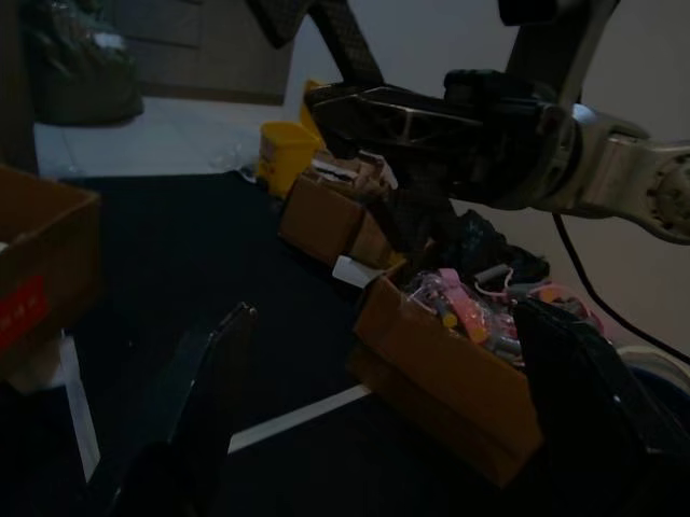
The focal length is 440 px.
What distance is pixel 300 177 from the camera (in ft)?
3.975

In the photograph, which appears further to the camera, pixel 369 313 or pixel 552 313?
pixel 369 313

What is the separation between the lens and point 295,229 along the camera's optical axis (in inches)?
48.51

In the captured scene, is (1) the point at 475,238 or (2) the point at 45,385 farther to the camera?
(1) the point at 475,238

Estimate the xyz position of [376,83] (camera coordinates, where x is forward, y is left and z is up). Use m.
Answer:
(0.167, -0.010, 0.066)

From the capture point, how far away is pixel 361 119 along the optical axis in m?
0.167

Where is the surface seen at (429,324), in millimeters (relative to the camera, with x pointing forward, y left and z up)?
(838, -151, -128)

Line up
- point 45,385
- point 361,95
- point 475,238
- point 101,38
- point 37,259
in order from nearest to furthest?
point 361,95
point 37,259
point 45,385
point 475,238
point 101,38

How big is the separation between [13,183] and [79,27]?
1.188m

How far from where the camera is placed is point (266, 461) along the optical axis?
0.767 m

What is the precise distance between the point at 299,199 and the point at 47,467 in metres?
0.799

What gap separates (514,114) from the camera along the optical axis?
0.630ft

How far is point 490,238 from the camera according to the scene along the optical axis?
3.435ft

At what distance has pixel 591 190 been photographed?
0.235 meters

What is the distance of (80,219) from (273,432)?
1.720 ft

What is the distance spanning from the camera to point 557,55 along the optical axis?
203 mm

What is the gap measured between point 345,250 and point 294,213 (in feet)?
0.587

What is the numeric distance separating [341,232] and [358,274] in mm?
123

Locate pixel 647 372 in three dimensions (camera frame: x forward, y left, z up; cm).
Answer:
(93.0, -63.1, -24.4)

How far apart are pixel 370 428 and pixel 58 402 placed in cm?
56.7

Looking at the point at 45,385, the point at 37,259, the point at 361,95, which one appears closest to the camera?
the point at 361,95

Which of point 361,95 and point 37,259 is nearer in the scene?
point 361,95

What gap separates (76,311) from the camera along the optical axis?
519 mm
